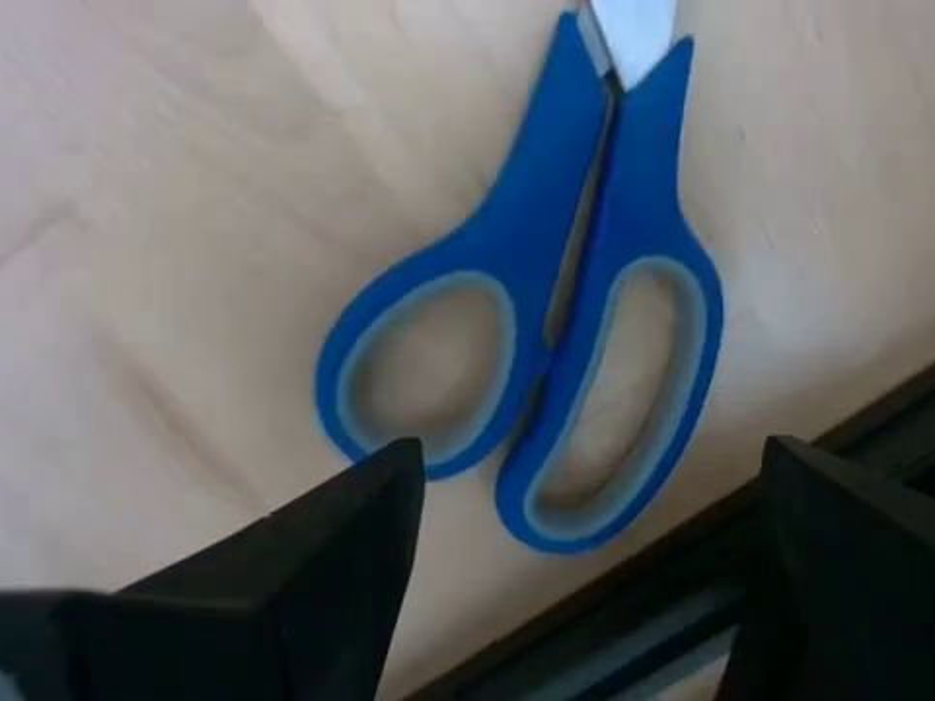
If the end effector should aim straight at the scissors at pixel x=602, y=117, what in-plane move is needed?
Shift it 0.3 centimetres to the right and 5.6 centimetres up.
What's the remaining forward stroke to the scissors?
Around 2.7 centimetres forward.
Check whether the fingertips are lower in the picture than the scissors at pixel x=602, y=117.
Yes.
